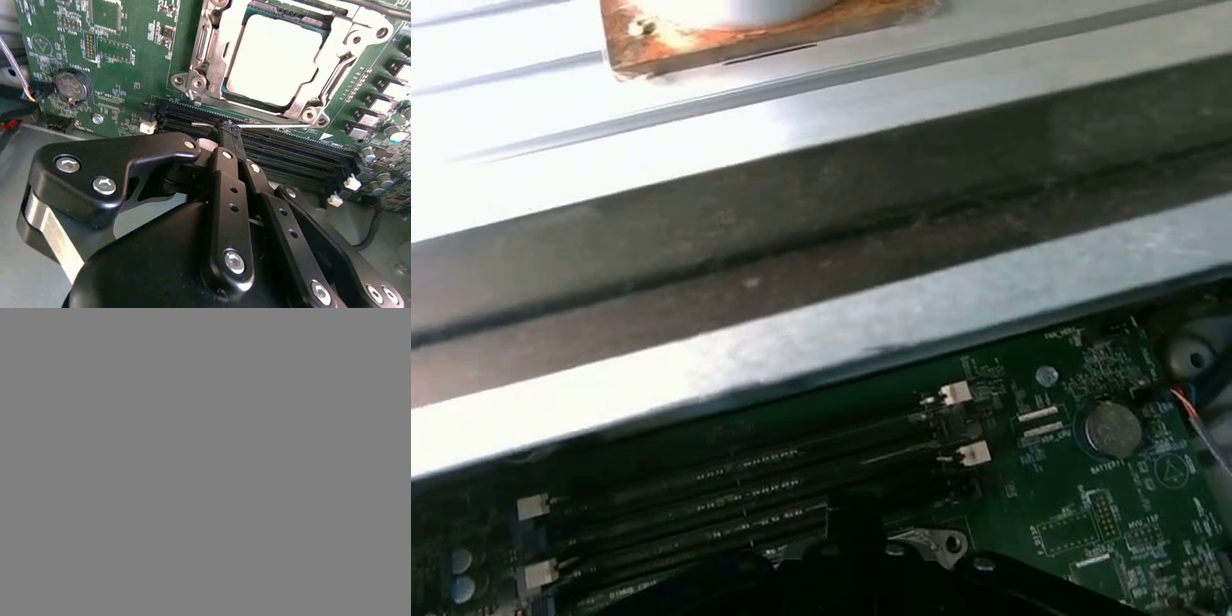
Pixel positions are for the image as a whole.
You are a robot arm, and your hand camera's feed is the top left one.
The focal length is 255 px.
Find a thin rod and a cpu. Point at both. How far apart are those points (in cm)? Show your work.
Thin rod: at (283, 126), depth ≈ 16.3 cm
Cpu: at (272, 61), depth ≈ 13.3 cm
Difference across the image ≈ 3.4 cm
Depth difference = 16.3 - 13.3 = 3.0 cm
Total distance = sqrt(difference across the image^2 + depth difference^2) = sqrt(3.4^2 + 3.0^2) = 4.5 cm
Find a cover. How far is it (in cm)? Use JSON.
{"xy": [219, 58], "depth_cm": 13.7}
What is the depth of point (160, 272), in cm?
6.1
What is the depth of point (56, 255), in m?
0.07
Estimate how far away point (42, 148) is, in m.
0.07
